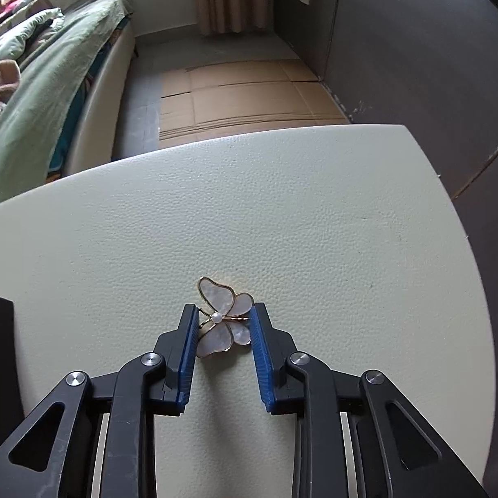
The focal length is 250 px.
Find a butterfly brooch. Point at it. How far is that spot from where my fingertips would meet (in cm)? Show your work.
Where the fingertips would meet: at (224, 317), depth ~ 12.9 cm
Butterfly brooch: at (223, 328), depth ~ 12.2 cm
Forward = object depth - fingertip depth = 12.2 - 12.9 = -0.7 cm
Right of the fingertips ~ 0.0 cm
Down from the fingertips ~ 0.4 cm
Distance = sqrt(forward**2 + right**2 + down**2) = sqrt((-0.7)**2 + 0.0**2 + 0.4**2) = 0.8 cm
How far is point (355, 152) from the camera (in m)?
0.16
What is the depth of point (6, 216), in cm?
16.8
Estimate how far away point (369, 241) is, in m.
0.13
